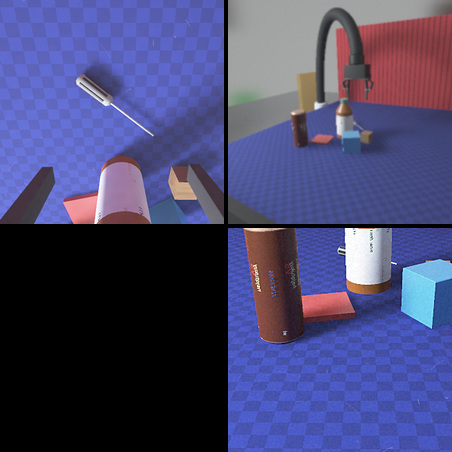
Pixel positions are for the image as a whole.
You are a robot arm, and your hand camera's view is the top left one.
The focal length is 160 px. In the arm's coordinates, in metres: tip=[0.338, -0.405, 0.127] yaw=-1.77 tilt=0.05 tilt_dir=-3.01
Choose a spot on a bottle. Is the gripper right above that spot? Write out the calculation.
Bottle: pixel (122, 193)
Where the gripper would land: (118, 105)
Offset right in the image ~ 0.001 m
Offset up in the image ~ -0.085 m
Image right, in the arm's axes = (cos(yaw), sin(yaw)) = (cos(-1.77), sin(-1.77)) = (-0.198, -0.980)
Image up, in the arm's axes = (-sin(yaw), cos(yaw)) = (0.980, -0.198)
Move = offset right * image right + offset up * image up = 0.001 * (-0.198, -0.980) + (-0.085) * (0.980, -0.198) = (-0.083, 0.016) m
Target = tip + move = (0.338, -0.405) + (-0.083, 0.016) = (0.255, -0.389) m
Distance to move = sqrt((-0.083)**2 + 0.016**2) = 0.085 m
Lined up (within 0.02 m)? 0.085 >= 0.02, so no
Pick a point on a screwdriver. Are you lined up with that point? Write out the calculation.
Screwdriver: pixel (101, 95)
Where the gripper would land: (118, 105)
Offset right in the image ~ -0.022 m
Offset up in the image ~ 0.019 m
Image right, in the arm's axes = (cos(yaw), sin(yaw)) = (cos(-1.77), sin(-1.77)) = (-0.198, -0.980)
Image up, in the arm's axes = (-sin(yaw), cos(yaw)) = (0.980, -0.198)
Move = offset right * image right + offset up * image up = -0.022 * (-0.198, -0.980) + 0.019 * (0.980, -0.198) = (0.023, 0.018) m
Target = tip + move = (0.338, -0.405) + (0.023, 0.018) = (0.361, -0.387) m
Distance to move = sqrt(0.023**2 + 0.018**2) = 0.029 m
Lined up (within 0.02 m)? 0.029 >= 0.02, so no
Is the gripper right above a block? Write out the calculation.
Block: pixel (180, 184)
Where the gripper would land: (118, 105)
Offset right in the image ~ 0.088 m
Offset up in the image ~ -0.112 m
Image right, in the arm's axes = (cos(yaw), sin(yaw)) = (cos(-1.77), sin(-1.77)) = (-0.198, -0.980)
Image up, in the arm's axes = (-sin(yaw), cos(yaw)) = (0.980, -0.198)
Move = offset right * image right + offset up * image up = 0.088 * (-0.198, -0.980) + (-0.112) * (0.980, -0.198) = (-0.127, -0.064) m
Target = tip + move = (0.338, -0.405) + (-0.127, -0.064) = (0.211, -0.469) m
Distance to move = sqrt((-0.127)**2 + (-0.064)**2) = 0.142 m
Lined up (within 0.02 m)? 0.142 >= 0.02, so no
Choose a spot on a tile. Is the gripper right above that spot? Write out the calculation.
Tile: pixel (82, 208)
Where the gripper would land: (118, 105)
Offset right in the image ~ -0.068 m
Offset up in the image ~ -0.187 m
Image right, in the arm's axes = (cos(yaw), sin(yaw)) = (cos(-1.77), sin(-1.77)) = (-0.198, -0.980)
Image up, in the arm's axes = (-sin(yaw), cos(yaw)) = (0.980, -0.198)
Move = offset right * image right + offset up * image up = -0.068 * (-0.198, -0.980) + (-0.187) * (0.980, -0.198) = (-0.170, 0.104) m
Target = tip + move = (0.338, -0.405) + (-0.170, 0.104) = (0.168, -0.301) m
Distance to move = sqrt((-0.170)**2 + 0.104**2) = 0.199 m
Lined up (within 0.02 m)? 0.199 >= 0.02, so no
